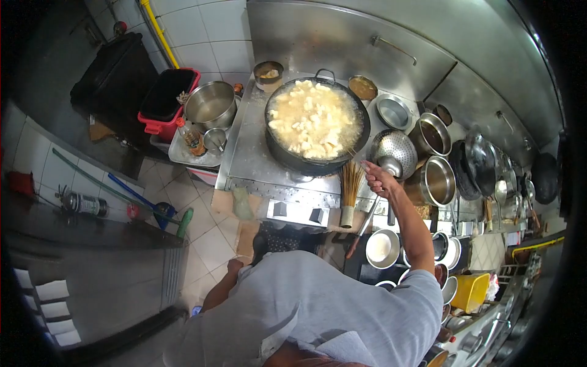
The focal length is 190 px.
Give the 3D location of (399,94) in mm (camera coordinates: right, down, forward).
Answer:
(765, -534, 1008)

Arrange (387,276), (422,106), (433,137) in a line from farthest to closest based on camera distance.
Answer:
(422,106)
(433,137)
(387,276)

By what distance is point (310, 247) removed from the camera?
135.0 cm

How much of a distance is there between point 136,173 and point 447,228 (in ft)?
7.980

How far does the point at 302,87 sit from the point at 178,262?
1.411m

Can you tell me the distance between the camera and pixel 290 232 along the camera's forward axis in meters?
1.396

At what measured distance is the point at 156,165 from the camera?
150.8 centimetres

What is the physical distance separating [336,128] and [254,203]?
451 mm

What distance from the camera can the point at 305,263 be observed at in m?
0.407

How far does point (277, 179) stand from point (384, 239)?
21.41 inches

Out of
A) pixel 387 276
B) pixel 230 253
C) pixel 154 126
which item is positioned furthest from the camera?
pixel 230 253

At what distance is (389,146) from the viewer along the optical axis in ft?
2.672

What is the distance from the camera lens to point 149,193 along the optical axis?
1.361 m

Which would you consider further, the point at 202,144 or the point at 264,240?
the point at 264,240

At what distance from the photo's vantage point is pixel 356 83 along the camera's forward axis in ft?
2.952

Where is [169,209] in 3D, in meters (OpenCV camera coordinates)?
(-1.007, 0.309, 1.388)

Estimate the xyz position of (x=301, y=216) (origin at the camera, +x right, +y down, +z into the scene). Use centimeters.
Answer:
(6.6, 17.1, 74.4)

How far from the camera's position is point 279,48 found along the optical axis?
97.8 centimetres

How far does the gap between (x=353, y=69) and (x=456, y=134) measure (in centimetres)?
82.7

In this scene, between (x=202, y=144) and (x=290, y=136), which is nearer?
(x=290, y=136)

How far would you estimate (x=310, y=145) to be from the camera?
0.685 metres

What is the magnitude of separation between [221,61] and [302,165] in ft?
3.067

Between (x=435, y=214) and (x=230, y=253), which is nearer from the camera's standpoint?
(x=435, y=214)
